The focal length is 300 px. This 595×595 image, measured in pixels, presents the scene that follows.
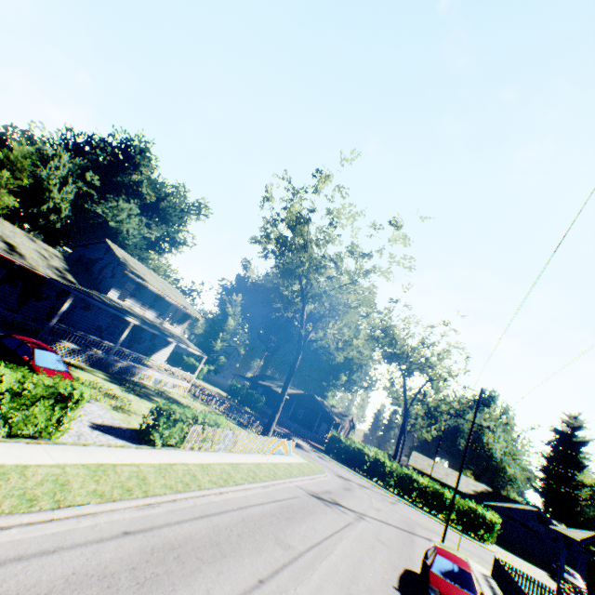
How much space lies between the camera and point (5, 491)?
6352 mm

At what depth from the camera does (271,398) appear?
193 ft

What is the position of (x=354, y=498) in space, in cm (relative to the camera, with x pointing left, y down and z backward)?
(-429, 1512, -2234)

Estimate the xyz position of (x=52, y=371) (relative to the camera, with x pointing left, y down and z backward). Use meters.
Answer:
(10.34, 3.12, -12.56)

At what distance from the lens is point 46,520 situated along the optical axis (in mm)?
6289

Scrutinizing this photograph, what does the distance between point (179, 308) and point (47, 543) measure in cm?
2979

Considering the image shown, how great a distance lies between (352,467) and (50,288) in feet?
127

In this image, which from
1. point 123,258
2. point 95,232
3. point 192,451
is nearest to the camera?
point 192,451

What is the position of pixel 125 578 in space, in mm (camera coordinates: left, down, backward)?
(3378, 5509, -5828)

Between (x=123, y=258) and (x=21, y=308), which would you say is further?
(x=123, y=258)

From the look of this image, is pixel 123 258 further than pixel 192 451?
Yes

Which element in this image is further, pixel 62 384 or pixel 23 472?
pixel 62 384

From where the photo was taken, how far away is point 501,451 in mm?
70250

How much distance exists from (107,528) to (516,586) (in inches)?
788

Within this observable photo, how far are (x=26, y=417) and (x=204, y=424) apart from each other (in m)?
8.13

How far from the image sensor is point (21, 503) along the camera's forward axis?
6.25 m

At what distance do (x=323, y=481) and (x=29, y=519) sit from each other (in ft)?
68.8

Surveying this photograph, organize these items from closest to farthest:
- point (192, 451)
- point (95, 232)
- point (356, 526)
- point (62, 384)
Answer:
point (62, 384) → point (192, 451) → point (356, 526) → point (95, 232)

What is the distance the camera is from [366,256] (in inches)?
905

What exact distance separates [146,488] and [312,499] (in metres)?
11.1

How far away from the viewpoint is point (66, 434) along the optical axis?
1032cm

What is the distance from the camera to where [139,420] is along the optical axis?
51.4ft

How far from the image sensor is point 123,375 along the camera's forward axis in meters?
24.8
